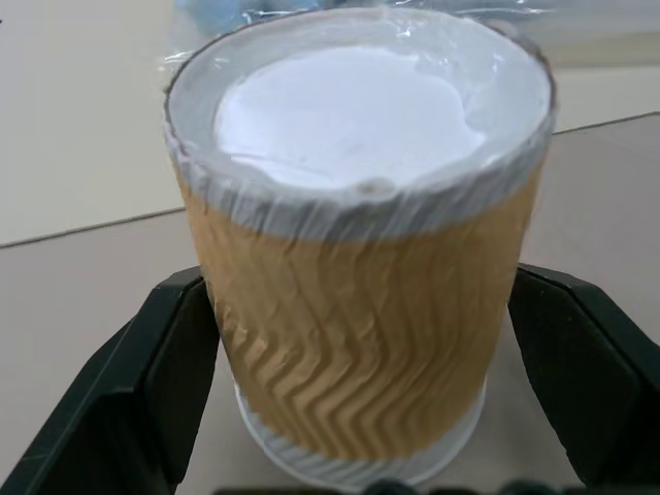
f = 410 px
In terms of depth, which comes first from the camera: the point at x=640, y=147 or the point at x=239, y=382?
the point at x=239, y=382

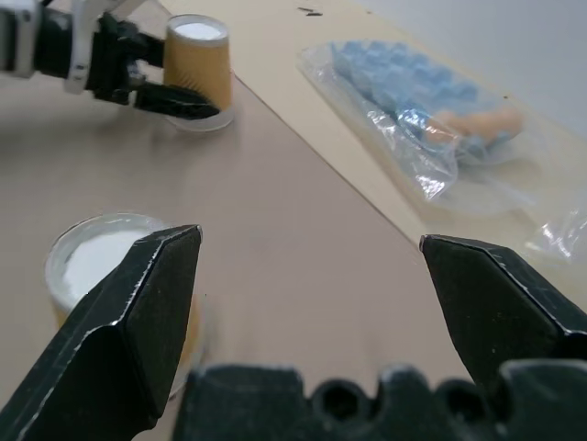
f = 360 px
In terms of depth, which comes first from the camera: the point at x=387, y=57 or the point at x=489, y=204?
the point at x=489, y=204

